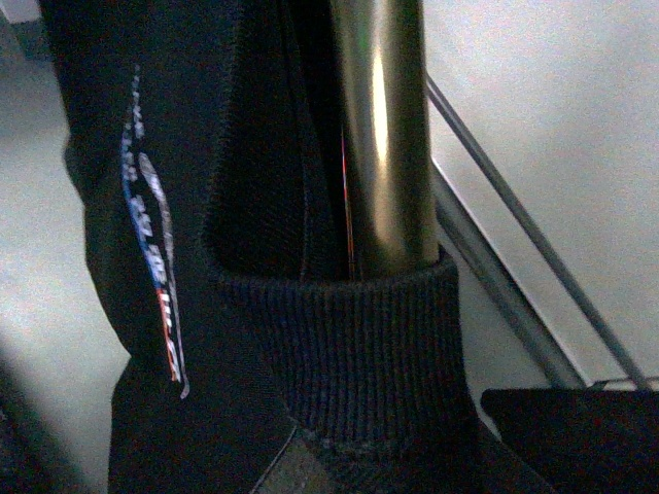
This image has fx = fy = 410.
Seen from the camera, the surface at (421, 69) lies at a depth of 7.9 cm.
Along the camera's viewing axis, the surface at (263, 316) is 6.1 cm out.
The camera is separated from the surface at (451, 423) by 6.5 cm.
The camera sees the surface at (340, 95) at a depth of 8.1 cm.
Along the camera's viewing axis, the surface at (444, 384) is 6.5 cm out.
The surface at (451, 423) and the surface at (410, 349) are 1.5 cm apart.
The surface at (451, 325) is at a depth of 6.7 cm.
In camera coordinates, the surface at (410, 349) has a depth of 6.2 cm.
